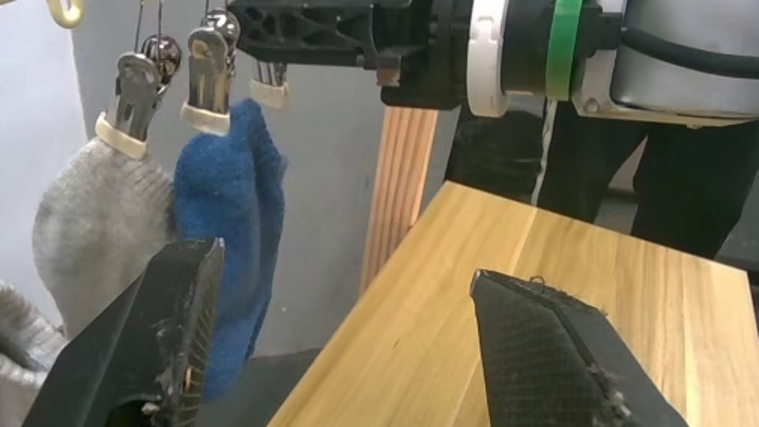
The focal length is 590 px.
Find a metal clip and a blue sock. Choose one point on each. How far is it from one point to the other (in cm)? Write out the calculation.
Metal clip: pixel (212, 44), depth ≈ 21.3 cm
Blue sock: pixel (215, 176), depth ≈ 23.4 cm
Difference across the image ≈ 4.6 cm
Depth difference = 23.4 - 21.3 = 2.1 cm
Distance = √(difference across the image² + depth difference²) = √(4.6² + 2.1²) = 5.1 cm
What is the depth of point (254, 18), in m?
0.222
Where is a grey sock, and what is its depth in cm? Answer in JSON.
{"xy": [105, 218], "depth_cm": 23.9}
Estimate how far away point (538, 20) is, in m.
0.193
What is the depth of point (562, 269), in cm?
51.5
